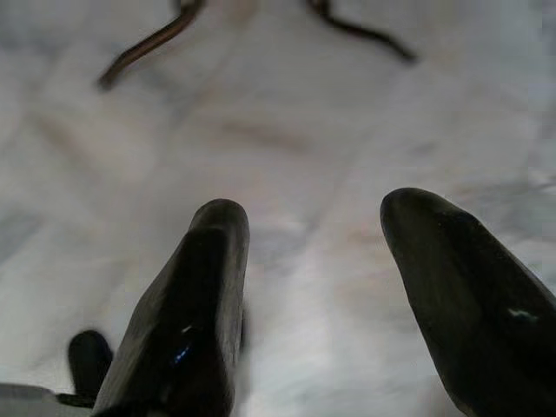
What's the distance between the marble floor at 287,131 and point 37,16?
0.625 m
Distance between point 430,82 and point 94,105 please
0.710 m
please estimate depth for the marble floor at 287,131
0.714 m
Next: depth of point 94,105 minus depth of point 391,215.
0.649 m
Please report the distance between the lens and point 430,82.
0.734 m
